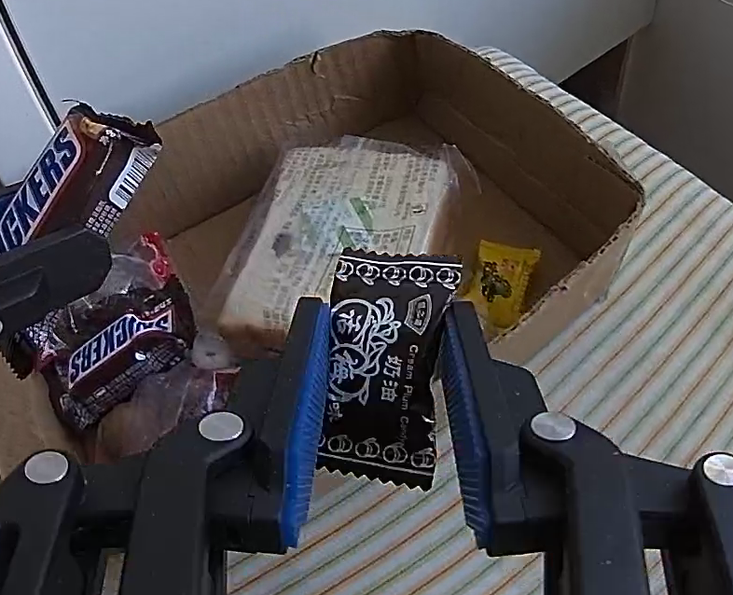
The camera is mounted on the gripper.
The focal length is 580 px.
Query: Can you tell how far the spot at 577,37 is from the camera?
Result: Its depth is about 49.6 centimetres.
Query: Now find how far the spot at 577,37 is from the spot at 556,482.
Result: About 53.4 centimetres.
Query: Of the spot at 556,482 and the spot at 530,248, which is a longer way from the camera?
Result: The more distant is the spot at 530,248.
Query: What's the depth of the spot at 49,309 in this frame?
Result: Somewhere near 12.6 centimetres.
